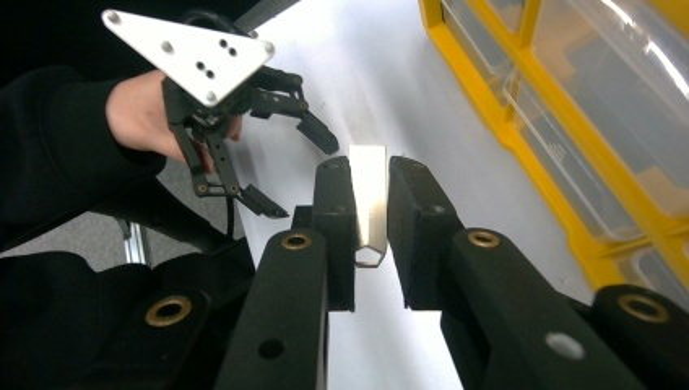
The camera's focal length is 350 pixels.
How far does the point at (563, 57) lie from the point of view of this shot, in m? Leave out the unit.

0.17

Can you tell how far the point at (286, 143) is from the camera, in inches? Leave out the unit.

15

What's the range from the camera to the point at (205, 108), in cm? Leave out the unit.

25

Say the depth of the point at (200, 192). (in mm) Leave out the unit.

259

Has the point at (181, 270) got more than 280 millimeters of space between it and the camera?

yes

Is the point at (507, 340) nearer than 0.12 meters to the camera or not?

yes

